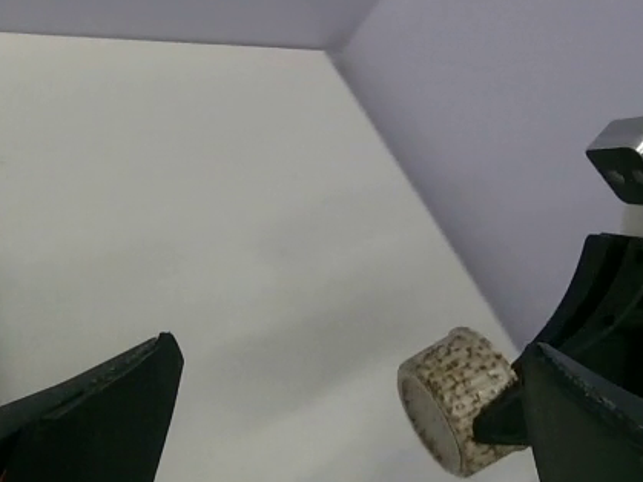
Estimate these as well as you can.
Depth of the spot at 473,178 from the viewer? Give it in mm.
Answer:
It's 867 millimeters away.
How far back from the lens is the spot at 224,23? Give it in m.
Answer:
The depth is 0.774 meters.
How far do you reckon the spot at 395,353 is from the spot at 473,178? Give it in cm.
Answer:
The distance is about 32.1 centimeters.
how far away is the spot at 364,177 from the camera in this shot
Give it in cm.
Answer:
It's roughly 82.5 centimeters from the lens.
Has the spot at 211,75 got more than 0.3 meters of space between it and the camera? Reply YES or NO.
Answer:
YES
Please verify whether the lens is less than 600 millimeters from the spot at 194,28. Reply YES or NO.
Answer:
NO
